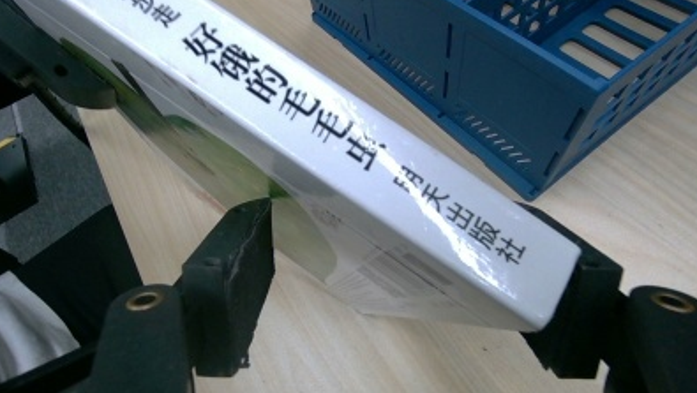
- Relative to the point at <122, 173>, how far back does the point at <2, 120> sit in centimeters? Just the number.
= 100.2
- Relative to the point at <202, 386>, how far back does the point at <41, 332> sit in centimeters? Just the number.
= 6.8
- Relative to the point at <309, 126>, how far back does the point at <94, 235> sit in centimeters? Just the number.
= 29.6
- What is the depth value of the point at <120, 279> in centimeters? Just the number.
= 33.6
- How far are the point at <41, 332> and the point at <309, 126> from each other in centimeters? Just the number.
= 34.2
